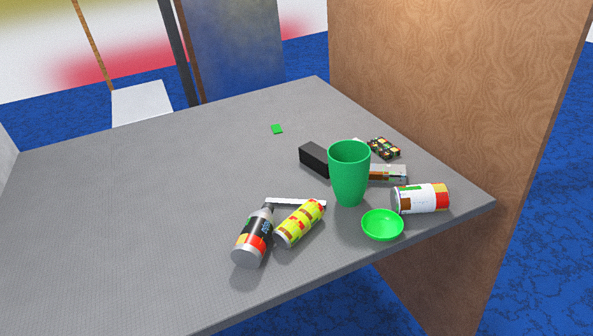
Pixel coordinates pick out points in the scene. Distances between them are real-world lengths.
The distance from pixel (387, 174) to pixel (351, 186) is 15.3 centimeters.
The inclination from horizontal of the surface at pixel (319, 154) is 1 degree.
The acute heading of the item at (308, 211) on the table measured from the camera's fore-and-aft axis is 44 degrees.
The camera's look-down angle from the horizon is 36 degrees.
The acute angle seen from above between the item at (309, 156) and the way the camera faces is 34 degrees.
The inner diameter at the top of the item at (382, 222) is 8.8 centimeters.
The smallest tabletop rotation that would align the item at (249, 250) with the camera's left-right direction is 76 degrees.
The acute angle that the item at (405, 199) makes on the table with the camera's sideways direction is 2 degrees.
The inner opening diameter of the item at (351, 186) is 9.4 centimeters.
